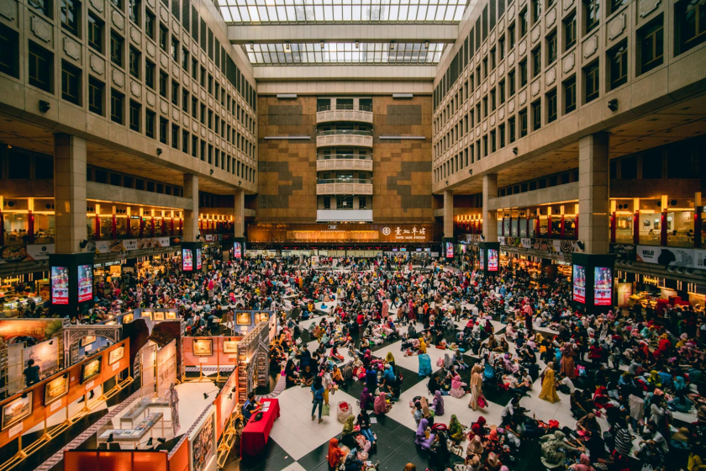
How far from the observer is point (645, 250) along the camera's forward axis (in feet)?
52.1

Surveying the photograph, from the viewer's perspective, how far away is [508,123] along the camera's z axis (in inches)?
920

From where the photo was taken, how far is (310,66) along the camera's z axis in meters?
43.8

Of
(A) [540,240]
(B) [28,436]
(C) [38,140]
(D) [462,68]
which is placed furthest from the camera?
(D) [462,68]

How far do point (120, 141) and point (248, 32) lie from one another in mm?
23406

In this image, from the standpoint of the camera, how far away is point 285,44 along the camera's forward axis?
4044 centimetres

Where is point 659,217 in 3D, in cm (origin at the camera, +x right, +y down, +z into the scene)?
(1673, -99, 1733)

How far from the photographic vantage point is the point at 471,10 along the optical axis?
3117 centimetres

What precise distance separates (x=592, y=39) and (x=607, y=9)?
1.22 metres

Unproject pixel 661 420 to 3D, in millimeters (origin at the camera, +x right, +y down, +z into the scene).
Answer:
(7842, 4684, 8055)

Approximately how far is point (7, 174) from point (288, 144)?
2962cm

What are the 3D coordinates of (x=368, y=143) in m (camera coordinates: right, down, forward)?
(2.16, -12.77, 44.03)

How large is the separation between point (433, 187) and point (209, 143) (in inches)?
1125

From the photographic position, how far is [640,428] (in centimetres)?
820

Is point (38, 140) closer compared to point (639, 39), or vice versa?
point (639, 39)

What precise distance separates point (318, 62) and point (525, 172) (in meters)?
31.7

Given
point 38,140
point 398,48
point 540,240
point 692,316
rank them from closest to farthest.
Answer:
point 692,316 → point 38,140 → point 540,240 → point 398,48

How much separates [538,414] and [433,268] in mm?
25446

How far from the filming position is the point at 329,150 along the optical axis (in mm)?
44844

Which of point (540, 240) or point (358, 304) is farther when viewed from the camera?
point (540, 240)

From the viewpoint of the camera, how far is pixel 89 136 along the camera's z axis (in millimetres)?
16922

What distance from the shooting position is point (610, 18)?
14.3 meters

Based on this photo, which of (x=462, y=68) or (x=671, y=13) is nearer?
(x=671, y=13)
